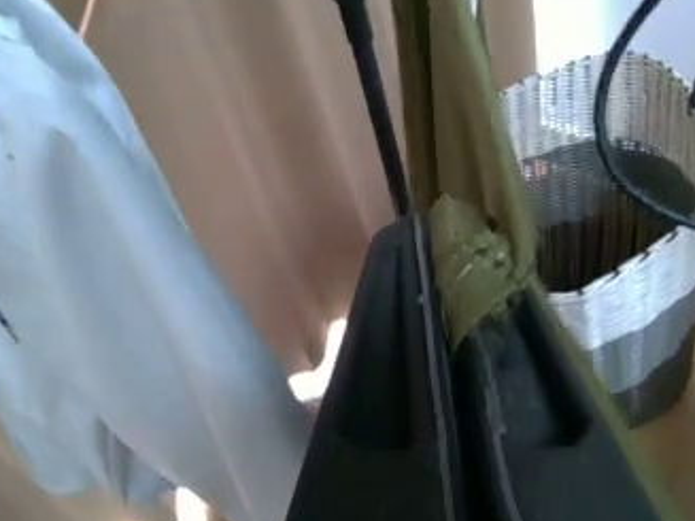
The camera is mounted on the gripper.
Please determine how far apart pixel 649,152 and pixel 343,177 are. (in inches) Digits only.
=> 19.9
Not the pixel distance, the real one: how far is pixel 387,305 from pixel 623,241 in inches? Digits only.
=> 47.6
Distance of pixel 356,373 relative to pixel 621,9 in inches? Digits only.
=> 56.2
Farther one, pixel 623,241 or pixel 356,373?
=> pixel 623,241
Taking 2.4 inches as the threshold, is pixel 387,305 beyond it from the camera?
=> Yes
